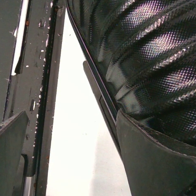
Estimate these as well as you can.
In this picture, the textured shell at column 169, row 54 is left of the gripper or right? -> Right.
